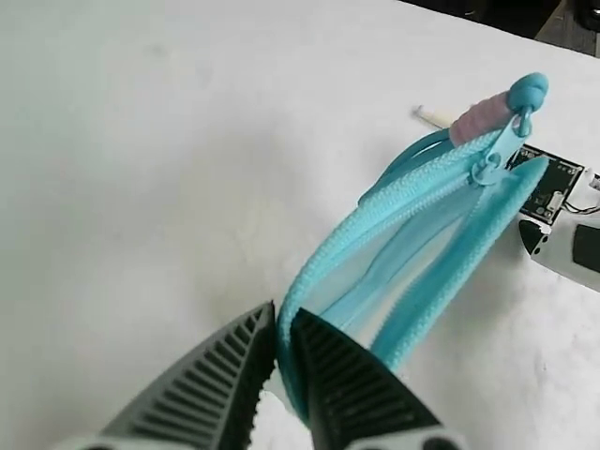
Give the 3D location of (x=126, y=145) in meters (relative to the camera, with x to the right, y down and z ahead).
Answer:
(-0.149, -0.070, 0.364)

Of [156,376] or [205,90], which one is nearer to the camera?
[156,376]

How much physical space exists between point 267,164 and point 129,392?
0.669ft

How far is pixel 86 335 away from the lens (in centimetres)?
31.4

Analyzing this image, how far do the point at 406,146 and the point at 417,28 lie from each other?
130 millimetres

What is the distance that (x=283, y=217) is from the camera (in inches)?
13.70

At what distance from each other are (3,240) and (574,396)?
45.1 centimetres

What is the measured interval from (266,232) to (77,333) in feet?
0.520

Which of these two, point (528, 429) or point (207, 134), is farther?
point (207, 134)

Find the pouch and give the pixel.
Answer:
(380,211)

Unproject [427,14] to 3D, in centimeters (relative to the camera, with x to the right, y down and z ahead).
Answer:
(12.6, -20.9, 41.9)

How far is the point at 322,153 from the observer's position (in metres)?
0.368

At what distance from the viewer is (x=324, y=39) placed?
1.332ft

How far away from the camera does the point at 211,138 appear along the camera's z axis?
36.9cm

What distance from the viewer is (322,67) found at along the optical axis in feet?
1.299

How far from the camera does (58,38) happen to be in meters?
0.397

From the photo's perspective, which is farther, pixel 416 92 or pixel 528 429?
pixel 416 92

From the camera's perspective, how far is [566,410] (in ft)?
1.012
